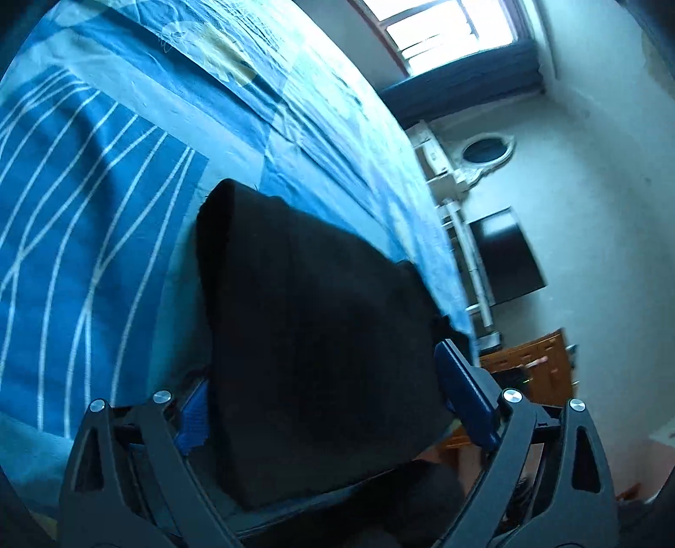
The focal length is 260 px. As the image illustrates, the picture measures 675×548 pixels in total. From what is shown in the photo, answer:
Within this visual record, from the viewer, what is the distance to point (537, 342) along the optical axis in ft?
4.328

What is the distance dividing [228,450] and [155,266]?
8.0 cm

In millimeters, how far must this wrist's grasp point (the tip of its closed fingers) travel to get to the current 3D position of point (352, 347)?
22

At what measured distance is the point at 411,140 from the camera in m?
2.802

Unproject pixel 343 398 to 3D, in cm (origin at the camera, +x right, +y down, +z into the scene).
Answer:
(0.3, 7.0, 13.1)

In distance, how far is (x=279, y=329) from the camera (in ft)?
0.359

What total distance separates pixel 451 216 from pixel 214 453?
2.561 m

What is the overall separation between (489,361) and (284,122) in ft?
6.312

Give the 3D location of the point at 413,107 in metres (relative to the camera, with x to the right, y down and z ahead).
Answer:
(0.950, -2.055, 2.674)

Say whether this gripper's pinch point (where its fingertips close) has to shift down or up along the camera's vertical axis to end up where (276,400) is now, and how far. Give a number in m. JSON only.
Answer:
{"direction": "down", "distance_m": 0.019}

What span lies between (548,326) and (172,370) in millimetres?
2459

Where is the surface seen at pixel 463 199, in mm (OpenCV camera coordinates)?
(1402, -818, 2586)

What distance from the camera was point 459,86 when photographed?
92.40 inches

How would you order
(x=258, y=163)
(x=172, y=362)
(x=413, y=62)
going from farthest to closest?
1. (x=413, y=62)
2. (x=258, y=163)
3. (x=172, y=362)

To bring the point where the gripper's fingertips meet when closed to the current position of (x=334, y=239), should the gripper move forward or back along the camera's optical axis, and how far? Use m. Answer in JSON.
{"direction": "forward", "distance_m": 0.045}

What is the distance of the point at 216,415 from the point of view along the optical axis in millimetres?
77

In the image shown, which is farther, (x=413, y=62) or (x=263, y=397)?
(x=413, y=62)

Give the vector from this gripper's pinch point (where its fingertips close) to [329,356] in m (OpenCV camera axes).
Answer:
(-0.004, 0.009, 0.001)

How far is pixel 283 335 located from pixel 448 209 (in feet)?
8.422

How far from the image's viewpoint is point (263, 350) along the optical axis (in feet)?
0.328

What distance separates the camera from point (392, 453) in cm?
15.5

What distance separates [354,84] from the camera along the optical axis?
73.9 centimetres

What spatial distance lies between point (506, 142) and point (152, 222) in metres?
3.508

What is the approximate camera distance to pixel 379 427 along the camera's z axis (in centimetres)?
15.1

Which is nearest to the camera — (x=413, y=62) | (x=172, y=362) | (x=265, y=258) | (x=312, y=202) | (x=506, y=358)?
(x=172, y=362)

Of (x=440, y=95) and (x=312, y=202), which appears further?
(x=440, y=95)

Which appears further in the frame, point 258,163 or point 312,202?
point 312,202
